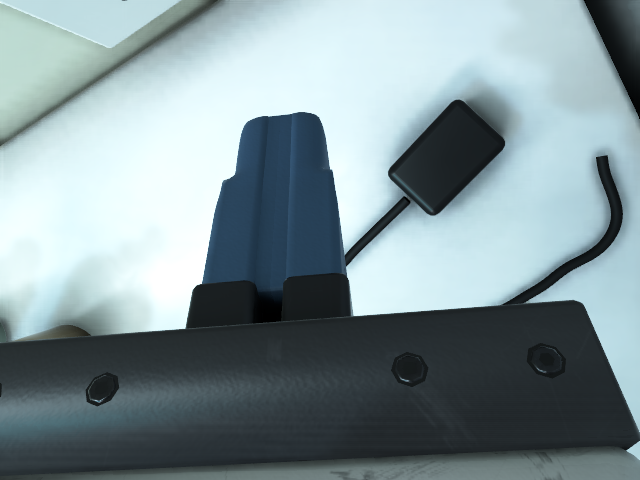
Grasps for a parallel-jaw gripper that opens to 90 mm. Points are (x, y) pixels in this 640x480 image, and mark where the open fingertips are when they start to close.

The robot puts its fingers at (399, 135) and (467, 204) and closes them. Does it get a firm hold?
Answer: Yes

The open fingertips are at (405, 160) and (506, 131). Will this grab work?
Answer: No

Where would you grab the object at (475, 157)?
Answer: [[405, 125], [480, 194]]

